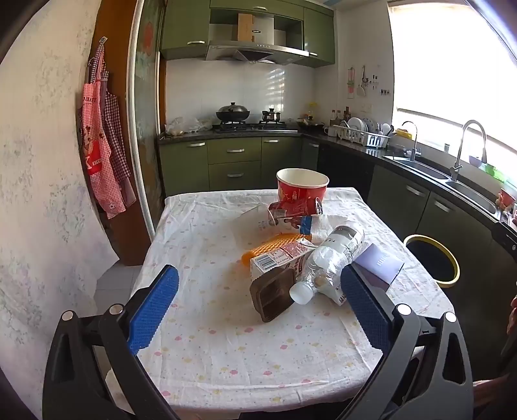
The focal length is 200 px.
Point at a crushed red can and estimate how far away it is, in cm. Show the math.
Pixel: (306, 206)
Endpoints: (270, 211), (321, 205)
Apparent size = sqrt((321 - 270)^2 + (211 - 205)^2) = 51 px
True size: about 10.8 cm
Depth = focal length * true size / apparent size = 200 * 10.8 / 51 = 42.4 cm
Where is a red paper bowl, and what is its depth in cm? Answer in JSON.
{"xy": [293, 188], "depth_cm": 43.4}
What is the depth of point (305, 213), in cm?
38.0
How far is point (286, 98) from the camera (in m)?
1.97
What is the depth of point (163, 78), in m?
1.48
